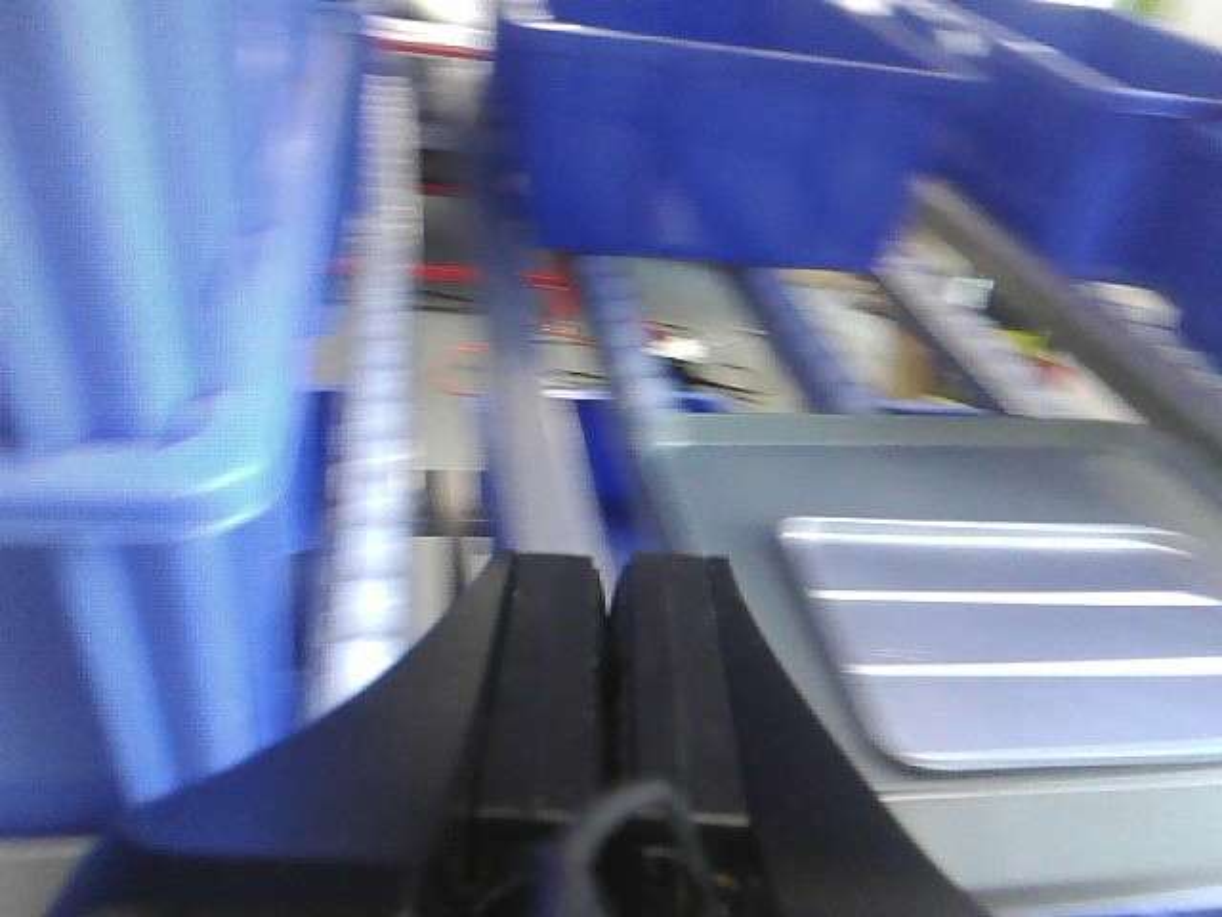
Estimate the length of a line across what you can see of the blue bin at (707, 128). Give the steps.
Actual size ≈ 33.0 cm
Edge pixels: (508, 119), (931, 139)
Apparent size = √((931 - 508)² + (139 - 119)²) = 423 px
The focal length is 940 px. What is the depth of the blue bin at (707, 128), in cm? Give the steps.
Depth = focal length · actual size / apparent size = 940 · 33.0 / 423 = 73.3 cm
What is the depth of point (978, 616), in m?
0.439
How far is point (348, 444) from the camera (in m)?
0.513
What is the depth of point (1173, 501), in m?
0.565
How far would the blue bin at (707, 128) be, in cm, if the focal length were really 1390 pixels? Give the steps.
Depth = focal length · actual size / apparent size = 1390 · 33.0 / 423 = 108.4 cm
